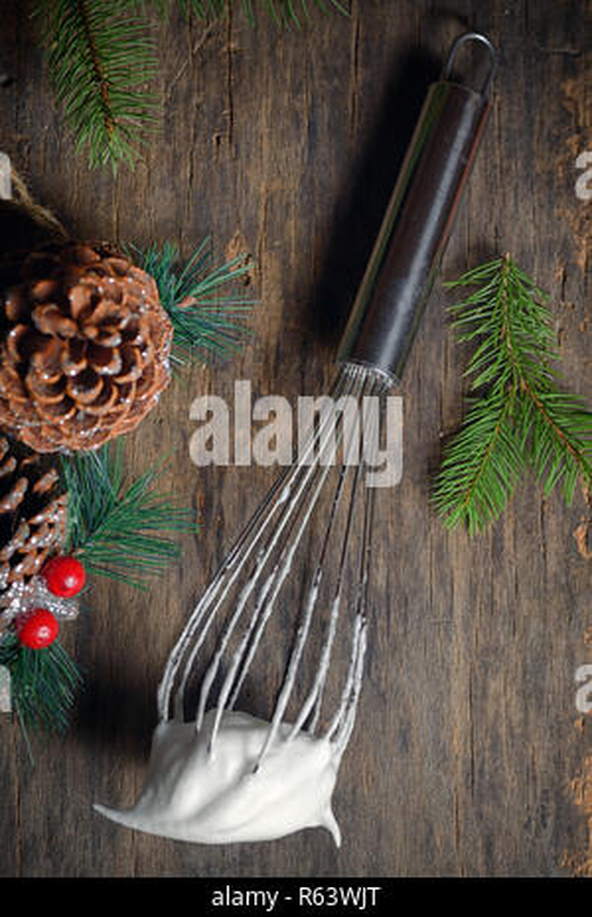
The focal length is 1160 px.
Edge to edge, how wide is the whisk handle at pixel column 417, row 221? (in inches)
Around 0.8 inches.
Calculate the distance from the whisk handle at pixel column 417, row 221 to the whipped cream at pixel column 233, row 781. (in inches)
Around 7.3 inches.
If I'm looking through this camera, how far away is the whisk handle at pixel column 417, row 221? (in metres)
Around 0.371 metres.
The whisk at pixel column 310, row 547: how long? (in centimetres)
Around 27.6 centimetres.
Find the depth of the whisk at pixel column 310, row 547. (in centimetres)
Around 40.5 centimetres.
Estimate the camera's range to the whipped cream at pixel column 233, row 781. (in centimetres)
Around 36.1 centimetres.
